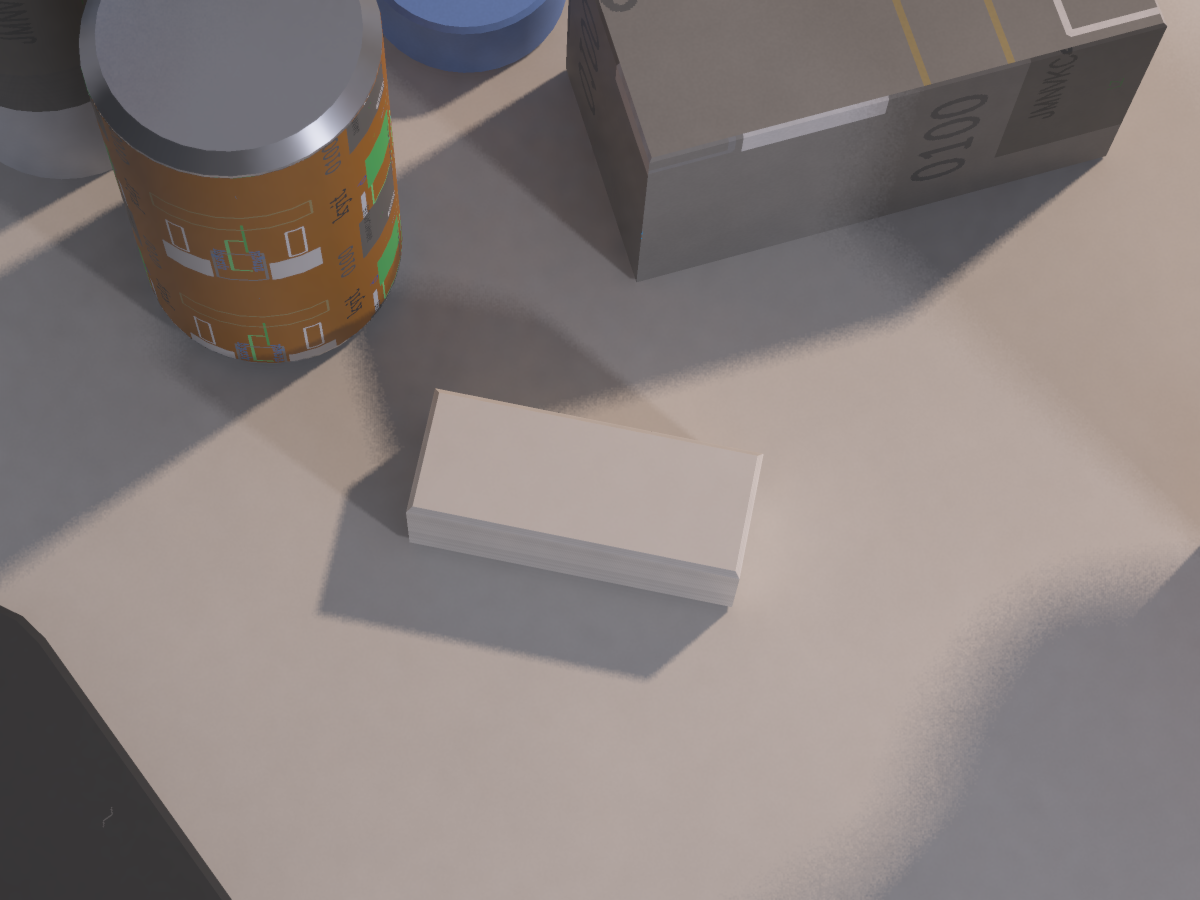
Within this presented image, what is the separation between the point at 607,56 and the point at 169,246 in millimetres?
114

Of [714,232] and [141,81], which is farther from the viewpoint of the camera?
[714,232]

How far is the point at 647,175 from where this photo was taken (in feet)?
2.16

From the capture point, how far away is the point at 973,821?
0.68m

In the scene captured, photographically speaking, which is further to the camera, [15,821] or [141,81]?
[15,821]

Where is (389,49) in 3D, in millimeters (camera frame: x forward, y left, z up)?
(740, 56, 106)

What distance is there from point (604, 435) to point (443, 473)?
0.04 metres

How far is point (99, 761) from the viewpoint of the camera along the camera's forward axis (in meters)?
0.67

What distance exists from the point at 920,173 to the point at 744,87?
0.233 feet

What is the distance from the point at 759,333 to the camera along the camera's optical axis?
0.72 metres

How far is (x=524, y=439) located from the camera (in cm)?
67.7

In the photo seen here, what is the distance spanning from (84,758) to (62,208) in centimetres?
14.8

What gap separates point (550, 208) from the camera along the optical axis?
72.7 centimetres

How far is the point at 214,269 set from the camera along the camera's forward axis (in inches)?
25.58

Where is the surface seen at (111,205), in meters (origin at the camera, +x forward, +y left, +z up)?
(0.723, 0.127, 0.063)

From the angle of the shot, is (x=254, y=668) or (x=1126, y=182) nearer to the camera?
(x=254, y=668)

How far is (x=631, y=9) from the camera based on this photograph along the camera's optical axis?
663 millimetres

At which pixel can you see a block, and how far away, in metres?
(583, 497), 0.672 metres
